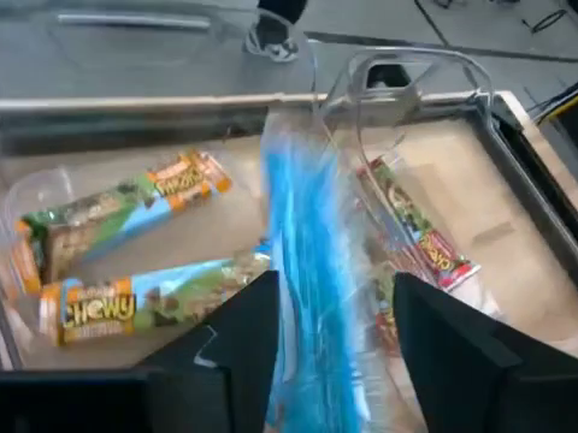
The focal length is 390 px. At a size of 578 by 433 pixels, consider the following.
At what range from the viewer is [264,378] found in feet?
0.26

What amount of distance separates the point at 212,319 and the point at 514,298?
385 millimetres

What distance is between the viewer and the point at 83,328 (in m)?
0.19

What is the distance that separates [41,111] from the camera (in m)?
0.23

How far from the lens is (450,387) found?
0.230 feet

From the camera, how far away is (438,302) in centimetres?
8.2

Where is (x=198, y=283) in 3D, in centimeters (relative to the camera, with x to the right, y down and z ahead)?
(-4.7, 3.5, 20.5)

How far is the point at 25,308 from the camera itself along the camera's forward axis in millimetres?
192

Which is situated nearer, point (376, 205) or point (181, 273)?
point (181, 273)

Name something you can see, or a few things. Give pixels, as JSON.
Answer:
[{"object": "bright blue granola bar", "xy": [308, 271]}]

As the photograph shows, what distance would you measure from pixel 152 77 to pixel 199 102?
0.119 ft

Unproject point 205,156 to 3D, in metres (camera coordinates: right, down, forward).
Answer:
(-0.058, -0.041, 0.272)

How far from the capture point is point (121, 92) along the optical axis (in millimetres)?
262

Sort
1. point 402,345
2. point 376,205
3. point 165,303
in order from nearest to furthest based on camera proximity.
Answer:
point 402,345 → point 165,303 → point 376,205

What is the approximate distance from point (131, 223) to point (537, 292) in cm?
39.4

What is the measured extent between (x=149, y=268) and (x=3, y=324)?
0.238ft

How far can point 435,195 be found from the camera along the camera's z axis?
0.39 m

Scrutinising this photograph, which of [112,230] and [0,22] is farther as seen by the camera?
[0,22]
